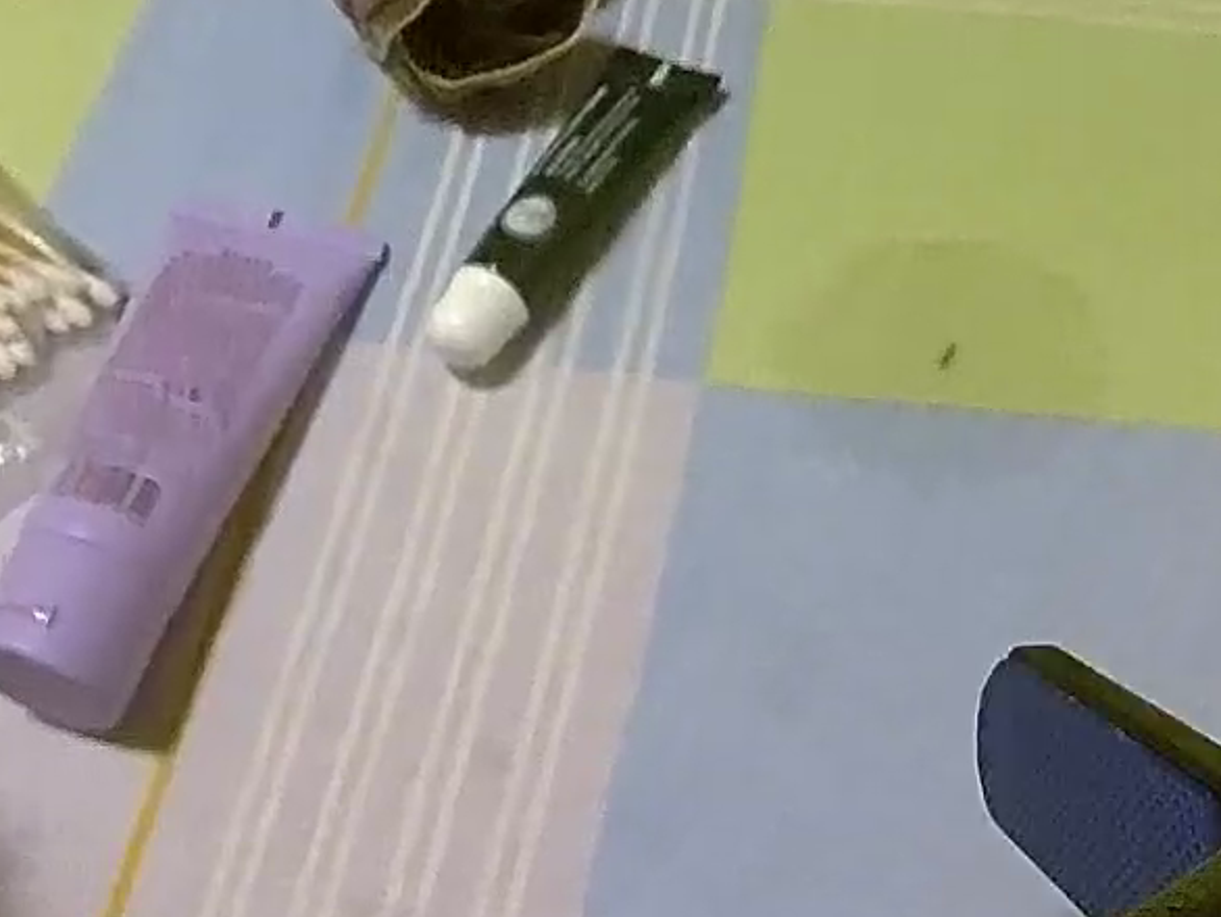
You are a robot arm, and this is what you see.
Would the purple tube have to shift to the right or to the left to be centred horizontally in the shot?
Right.

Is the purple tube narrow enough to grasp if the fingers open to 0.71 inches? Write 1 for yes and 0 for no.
0

